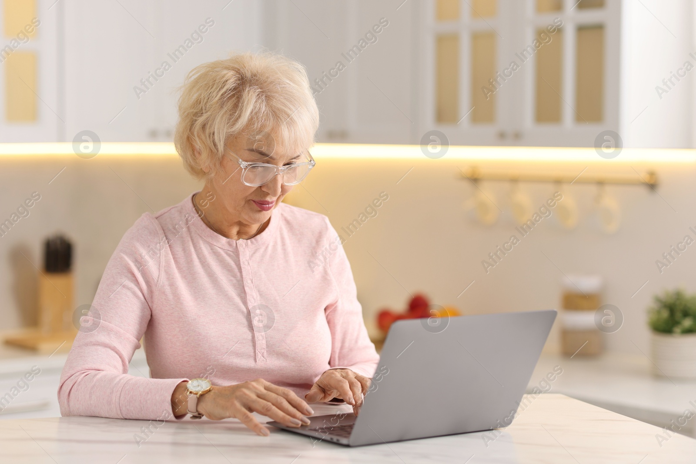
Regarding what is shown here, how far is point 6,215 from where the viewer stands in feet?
9.88

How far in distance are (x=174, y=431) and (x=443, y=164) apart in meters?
2.01

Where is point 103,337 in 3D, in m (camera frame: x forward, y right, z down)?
(1.33, -0.42, 0.18)

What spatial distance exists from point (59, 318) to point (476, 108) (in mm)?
1812

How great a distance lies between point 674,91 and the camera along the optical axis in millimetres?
2225

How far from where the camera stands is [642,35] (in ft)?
7.07

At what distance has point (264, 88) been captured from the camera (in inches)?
58.1

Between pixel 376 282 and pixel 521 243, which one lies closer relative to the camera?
pixel 521 243

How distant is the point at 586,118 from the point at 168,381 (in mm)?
1482

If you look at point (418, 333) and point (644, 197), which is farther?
point (644, 197)

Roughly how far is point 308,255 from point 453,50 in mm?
1276

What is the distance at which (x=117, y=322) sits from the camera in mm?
1356

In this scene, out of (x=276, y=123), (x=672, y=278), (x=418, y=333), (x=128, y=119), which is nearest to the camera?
(x=418, y=333)

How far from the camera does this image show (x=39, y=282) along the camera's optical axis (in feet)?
10.2

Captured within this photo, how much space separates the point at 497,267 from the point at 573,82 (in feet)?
2.77

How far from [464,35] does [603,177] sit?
65 cm

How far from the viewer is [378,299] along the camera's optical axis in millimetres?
3338

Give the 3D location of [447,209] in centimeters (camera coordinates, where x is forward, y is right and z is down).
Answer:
(302, 39, -9)

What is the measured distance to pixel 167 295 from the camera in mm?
1420

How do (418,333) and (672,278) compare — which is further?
(672,278)

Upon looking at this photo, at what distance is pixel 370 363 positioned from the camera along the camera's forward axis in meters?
1.54

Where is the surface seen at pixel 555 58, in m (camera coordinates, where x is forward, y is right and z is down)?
(2.31, 0.62, -0.52)

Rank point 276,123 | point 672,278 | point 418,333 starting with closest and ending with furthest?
point 418,333 → point 276,123 → point 672,278
